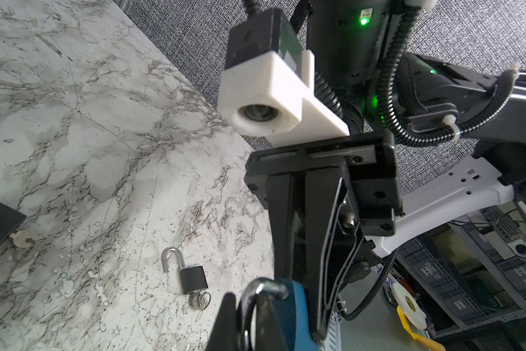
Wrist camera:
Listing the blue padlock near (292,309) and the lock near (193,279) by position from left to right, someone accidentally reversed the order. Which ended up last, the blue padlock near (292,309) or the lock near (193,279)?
the lock
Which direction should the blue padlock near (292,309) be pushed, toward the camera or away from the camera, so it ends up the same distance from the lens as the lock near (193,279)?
away from the camera
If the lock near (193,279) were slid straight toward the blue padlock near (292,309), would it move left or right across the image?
right
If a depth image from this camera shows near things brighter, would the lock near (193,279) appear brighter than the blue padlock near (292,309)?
no
